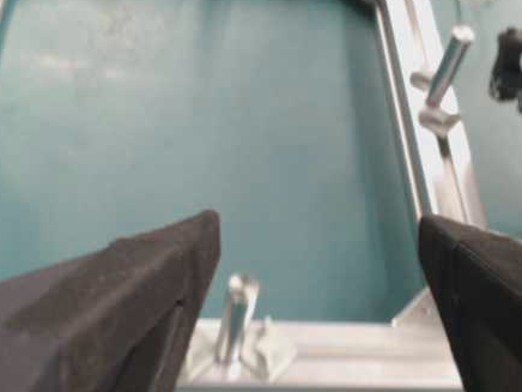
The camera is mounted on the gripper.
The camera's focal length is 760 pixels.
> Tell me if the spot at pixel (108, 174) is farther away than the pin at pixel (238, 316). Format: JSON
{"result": true}
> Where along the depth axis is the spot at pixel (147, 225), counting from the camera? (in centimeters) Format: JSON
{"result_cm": 40.9}
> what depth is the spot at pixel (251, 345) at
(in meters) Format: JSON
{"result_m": 0.336}
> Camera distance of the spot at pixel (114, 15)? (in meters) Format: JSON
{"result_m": 0.505}
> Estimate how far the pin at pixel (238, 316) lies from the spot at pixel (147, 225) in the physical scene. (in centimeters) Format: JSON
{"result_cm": 12.3}
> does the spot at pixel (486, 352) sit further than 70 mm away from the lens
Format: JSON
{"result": true}
